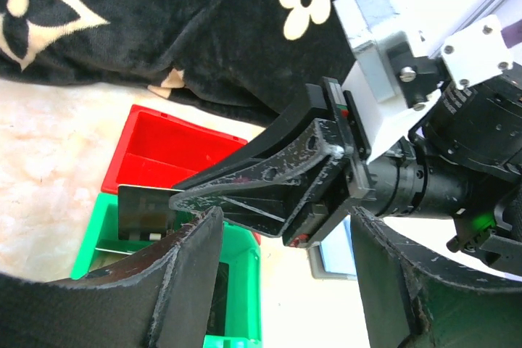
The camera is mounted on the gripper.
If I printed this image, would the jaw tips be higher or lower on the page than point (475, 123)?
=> Lower.
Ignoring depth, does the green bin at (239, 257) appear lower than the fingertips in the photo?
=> Yes.
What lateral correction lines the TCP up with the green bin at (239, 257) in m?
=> Left: 0.054 m.
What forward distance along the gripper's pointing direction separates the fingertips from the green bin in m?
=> 0.078 m.
